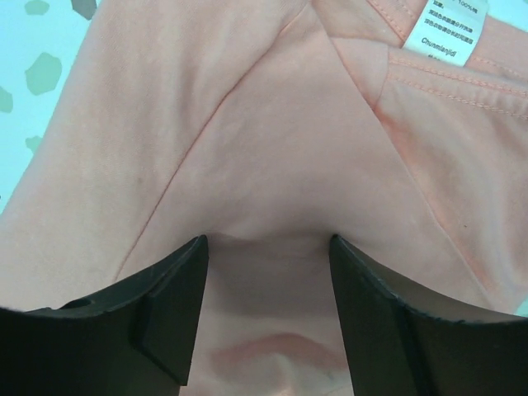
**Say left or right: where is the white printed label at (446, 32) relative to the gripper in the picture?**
right

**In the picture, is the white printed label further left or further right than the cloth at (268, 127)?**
right

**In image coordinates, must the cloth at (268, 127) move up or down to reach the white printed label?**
up

